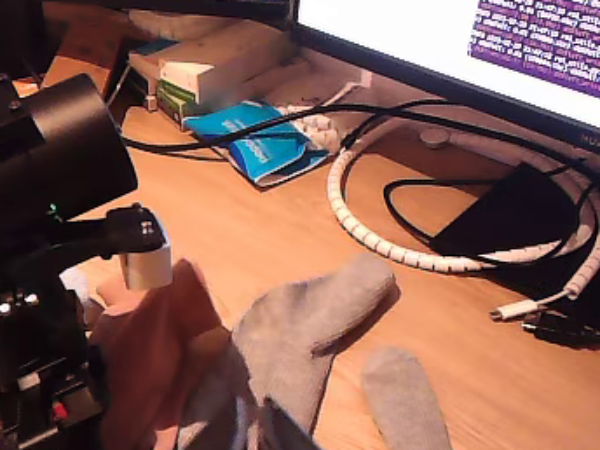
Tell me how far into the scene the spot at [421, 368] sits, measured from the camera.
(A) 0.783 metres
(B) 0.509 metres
(B) 0.509 metres
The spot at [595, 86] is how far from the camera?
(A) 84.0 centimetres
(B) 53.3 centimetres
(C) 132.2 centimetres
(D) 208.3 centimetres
(B) 53.3 centimetres
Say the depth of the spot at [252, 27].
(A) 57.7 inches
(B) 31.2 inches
(B) 31.2 inches
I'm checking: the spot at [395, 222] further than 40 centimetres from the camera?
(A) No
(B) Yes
(B) Yes
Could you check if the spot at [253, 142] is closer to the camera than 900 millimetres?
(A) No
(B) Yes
(B) Yes
